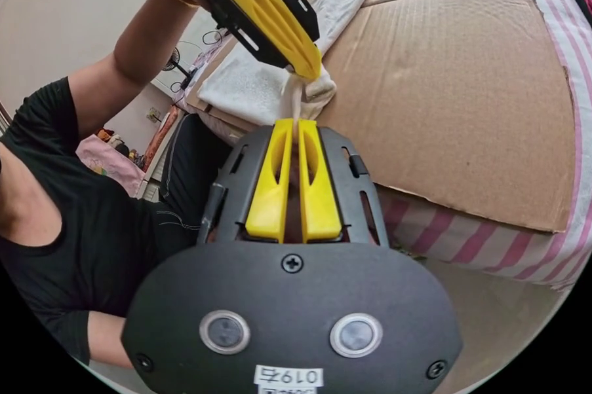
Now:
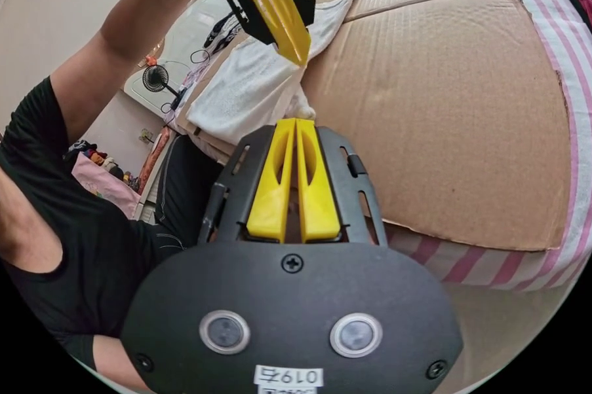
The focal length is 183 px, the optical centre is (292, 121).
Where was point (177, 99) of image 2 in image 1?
[188, 78]
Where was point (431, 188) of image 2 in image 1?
[447, 160]
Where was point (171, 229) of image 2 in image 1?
[174, 206]
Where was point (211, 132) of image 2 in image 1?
[223, 108]
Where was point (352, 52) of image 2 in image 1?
[372, 33]
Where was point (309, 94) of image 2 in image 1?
[330, 70]
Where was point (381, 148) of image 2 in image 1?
[399, 121]
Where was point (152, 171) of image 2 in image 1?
[158, 149]
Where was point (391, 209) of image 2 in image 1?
[408, 179]
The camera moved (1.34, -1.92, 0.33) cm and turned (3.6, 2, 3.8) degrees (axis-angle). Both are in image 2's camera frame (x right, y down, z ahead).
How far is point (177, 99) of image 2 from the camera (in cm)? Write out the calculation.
Match in image 1: (188, 78)
Lens distortion: too large to triangulate
Depth by eye ≈ 113.0 cm
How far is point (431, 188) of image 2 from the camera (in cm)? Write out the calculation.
Match in image 1: (447, 160)
Lens distortion: too large to triangulate
Depth by eye ≈ 10.2 cm
